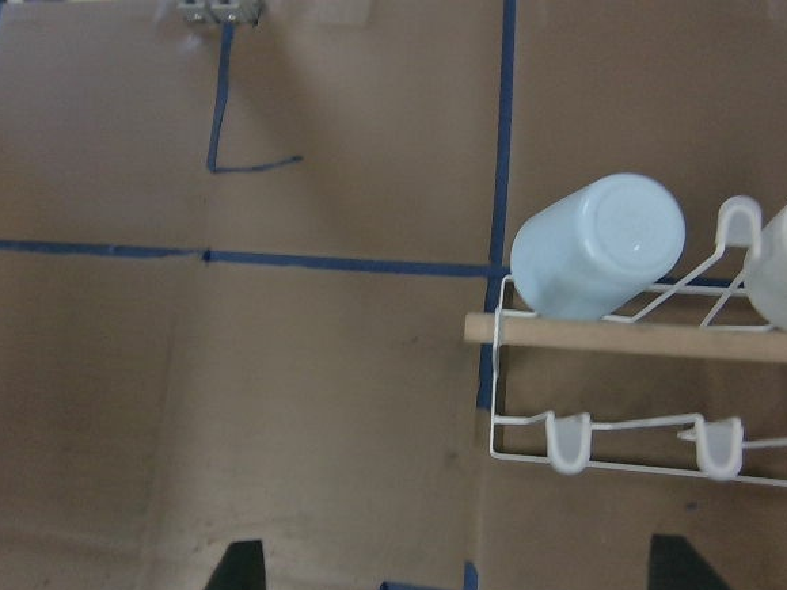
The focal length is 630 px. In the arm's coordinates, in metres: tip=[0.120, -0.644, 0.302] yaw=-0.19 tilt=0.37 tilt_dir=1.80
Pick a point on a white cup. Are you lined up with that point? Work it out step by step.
White cup: pixel (592, 250)
Spot straight below the gripper: (493, 498)
Gap right in the picture ~ 0.059 m
Gap up in the picture ~ 0.122 m
Picture right, in the arm's axes = (cos(yaw), sin(yaw)) = (cos(-0.19), sin(-0.19)) = (0.982, -0.189)
Picture up, in the arm's axes = (-sin(yaw), cos(yaw)) = (0.189, 0.982)
Move = gap right * picture right + gap up * picture up = 0.059 * (0.982, -0.189) + 0.122 * (0.189, 0.982) = (0.081, 0.109) m
Target = tip + move = (0.120, -0.644) + (0.081, 0.109) = (0.201, -0.535) m
Distance to move = sqrt(0.081**2 + 0.109**2) = 0.136 m
Lined up (within 0.02 m)? 0.136 >= 0.02, so no
